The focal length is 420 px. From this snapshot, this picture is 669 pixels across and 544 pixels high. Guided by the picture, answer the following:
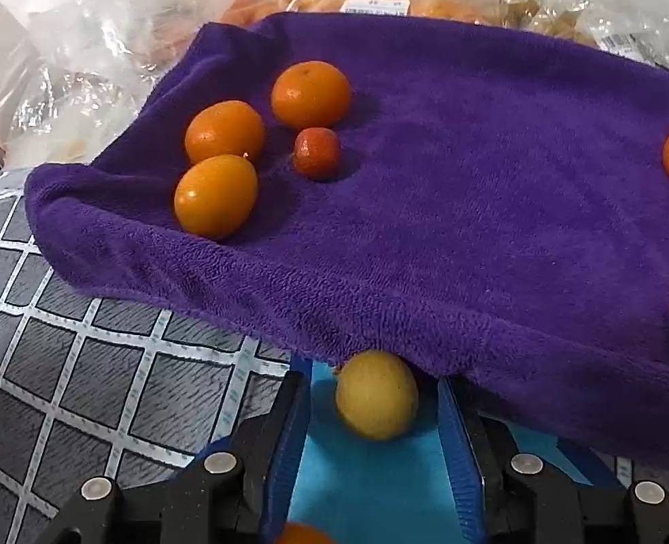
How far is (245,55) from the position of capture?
234 millimetres

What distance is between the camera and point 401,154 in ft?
0.613

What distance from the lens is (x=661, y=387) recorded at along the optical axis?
7.7 cm

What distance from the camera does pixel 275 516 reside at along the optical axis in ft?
0.232

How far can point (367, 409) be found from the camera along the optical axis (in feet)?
0.349

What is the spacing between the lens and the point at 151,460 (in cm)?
12.2

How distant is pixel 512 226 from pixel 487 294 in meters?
0.035

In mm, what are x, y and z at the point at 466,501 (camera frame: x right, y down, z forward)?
(27, 48, 75)

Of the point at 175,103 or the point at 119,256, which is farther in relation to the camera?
the point at 175,103

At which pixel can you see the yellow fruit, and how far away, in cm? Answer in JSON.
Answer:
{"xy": [376, 402], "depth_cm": 10.6}

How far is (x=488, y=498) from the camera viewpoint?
0.068m

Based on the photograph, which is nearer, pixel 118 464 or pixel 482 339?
pixel 482 339

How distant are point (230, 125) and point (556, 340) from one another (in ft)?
0.526

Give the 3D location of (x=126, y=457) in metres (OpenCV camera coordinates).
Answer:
(-0.074, 0.064, 0.123)

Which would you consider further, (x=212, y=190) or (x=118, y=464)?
(x=212, y=190)

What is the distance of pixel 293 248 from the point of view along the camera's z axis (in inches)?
6.35

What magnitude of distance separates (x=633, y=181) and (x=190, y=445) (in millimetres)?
216

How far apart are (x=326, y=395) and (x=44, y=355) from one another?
13.1 cm
